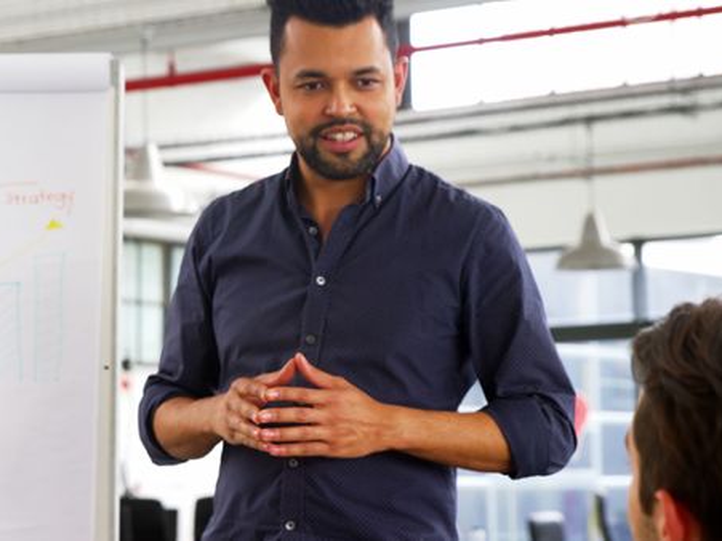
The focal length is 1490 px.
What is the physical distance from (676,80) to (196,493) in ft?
23.8

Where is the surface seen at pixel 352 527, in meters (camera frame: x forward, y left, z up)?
(2.04, 0.01, -0.35)

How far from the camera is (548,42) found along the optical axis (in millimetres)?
7391

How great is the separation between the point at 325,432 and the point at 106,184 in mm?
944

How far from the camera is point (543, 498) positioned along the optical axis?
14254mm

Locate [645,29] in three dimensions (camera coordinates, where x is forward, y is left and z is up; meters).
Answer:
(8.22, -1.56, 1.32)

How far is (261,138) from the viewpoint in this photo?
36.7 feet

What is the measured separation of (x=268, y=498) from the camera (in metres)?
2.06

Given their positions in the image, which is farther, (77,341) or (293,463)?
(77,341)

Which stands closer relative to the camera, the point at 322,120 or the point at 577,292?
the point at 322,120

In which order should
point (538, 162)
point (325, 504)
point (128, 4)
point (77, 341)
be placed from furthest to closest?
1. point (538, 162)
2. point (128, 4)
3. point (77, 341)
4. point (325, 504)

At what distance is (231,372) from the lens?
216 cm

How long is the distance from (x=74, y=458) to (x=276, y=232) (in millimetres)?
672

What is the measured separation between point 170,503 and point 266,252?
39.7 feet

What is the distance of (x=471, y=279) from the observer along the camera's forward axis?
6.83 feet

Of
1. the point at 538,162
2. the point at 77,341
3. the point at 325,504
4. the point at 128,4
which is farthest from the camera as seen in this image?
the point at 538,162

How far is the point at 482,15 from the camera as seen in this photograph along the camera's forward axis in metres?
7.70

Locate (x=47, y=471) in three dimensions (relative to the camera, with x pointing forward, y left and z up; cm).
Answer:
(258, 55, -35)

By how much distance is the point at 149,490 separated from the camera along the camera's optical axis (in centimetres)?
1377

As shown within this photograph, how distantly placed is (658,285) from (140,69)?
5.61 metres

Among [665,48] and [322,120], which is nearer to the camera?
[322,120]

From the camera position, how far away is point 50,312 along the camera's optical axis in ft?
8.61

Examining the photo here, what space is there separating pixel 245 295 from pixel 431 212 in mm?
296
